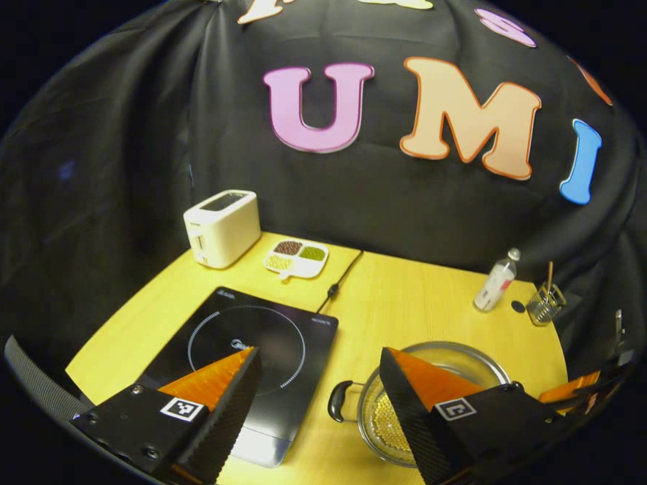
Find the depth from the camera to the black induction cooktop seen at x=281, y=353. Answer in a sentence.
The distance between the lens and the black induction cooktop seen at x=281, y=353 is 325 millimetres.
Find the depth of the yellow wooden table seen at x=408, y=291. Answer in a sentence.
The distance between the lens and the yellow wooden table seen at x=408, y=291 is 535 millimetres.
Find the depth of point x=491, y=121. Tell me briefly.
The distance between the lens and point x=491, y=121 is 341 millimetres.
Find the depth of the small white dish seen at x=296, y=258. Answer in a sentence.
The distance between the lens and the small white dish seen at x=296, y=258 is 632 millimetres.
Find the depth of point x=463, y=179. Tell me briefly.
The distance between the lens and point x=463, y=179 is 457 millimetres.
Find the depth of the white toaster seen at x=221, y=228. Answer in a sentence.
The distance between the lens and the white toaster seen at x=221, y=228 is 524 millimetres.
